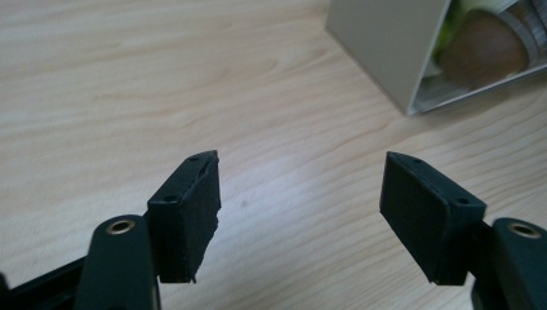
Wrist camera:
### Which is the far one, pixel (71, 47) or pixel (58, 111)? Tell me briefly.
Pixel (71, 47) is the farther one.

### Which is the far one, pixel (315, 191) or pixel (221, 110)? Tell me briefly.
Pixel (221, 110) is the farther one.

### Which is the far one, pixel (463, 191) or pixel (307, 118)? Tell me briefly.
Pixel (307, 118) is the farther one.

### Let me check the distance from pixel (315, 191) to pixel (307, 118). Tell me briefly.
The distance is about 0.059m.

### Estimate the true distance between pixel (221, 110) and pixel (58, 111). Tell me briefly.
Close to 0.108m.

### how far apart pixel (71, 47) and pixel (463, 191)
Tell me briefly.
It's about 0.278m.

### What's the distance from my viewpoint to pixel (62, 193)? Tell me briefly.
Looks like 0.157m.

